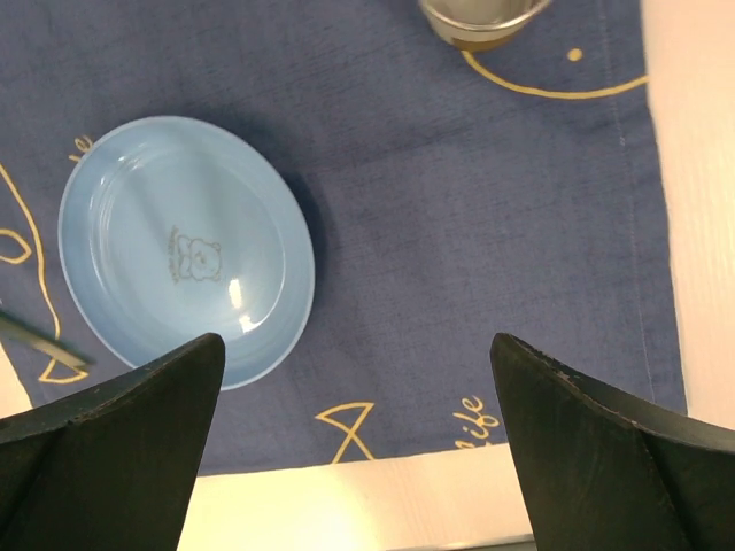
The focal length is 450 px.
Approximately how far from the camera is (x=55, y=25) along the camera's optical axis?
0.309 meters

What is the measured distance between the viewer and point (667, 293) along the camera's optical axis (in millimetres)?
290

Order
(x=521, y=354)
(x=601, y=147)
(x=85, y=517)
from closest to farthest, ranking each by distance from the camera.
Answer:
1. (x=85, y=517)
2. (x=521, y=354)
3. (x=601, y=147)

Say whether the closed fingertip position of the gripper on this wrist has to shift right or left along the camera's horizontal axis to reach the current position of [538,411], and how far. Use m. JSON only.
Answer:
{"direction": "right", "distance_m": 0.046}

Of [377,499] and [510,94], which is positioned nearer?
[510,94]

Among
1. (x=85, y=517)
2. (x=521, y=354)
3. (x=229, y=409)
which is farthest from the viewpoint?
(x=229, y=409)

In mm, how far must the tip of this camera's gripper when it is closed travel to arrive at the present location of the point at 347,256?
175

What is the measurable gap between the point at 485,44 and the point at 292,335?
0.219 m

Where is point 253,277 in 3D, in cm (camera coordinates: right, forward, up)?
(-8.5, 33.5, 0.2)

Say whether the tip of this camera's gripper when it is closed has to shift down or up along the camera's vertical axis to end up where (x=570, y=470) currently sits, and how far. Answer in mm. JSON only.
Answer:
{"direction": "down", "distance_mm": 20}

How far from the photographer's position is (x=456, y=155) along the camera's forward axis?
288 millimetres

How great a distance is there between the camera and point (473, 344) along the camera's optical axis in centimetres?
32.4

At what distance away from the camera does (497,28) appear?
200 mm

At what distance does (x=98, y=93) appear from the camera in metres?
0.318

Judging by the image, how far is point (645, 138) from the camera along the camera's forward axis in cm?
26.7

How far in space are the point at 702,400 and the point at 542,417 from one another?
0.921 feet

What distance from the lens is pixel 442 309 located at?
320mm

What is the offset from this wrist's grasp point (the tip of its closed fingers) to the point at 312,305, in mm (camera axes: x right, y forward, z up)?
(-37, 187, 0)

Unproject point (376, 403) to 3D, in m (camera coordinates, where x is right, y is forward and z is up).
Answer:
(0.007, 0.353, -0.097)

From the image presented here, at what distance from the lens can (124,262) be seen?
0.349 m

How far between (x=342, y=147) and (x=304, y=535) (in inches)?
13.50

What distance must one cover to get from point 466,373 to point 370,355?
2.87 inches

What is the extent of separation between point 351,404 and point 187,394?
252 millimetres

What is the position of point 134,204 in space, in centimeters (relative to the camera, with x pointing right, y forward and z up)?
(-17.3, 33.3, 5.6)

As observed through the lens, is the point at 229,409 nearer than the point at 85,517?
No

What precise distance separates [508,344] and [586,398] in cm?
4.4

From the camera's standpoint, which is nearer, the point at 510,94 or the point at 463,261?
the point at 510,94
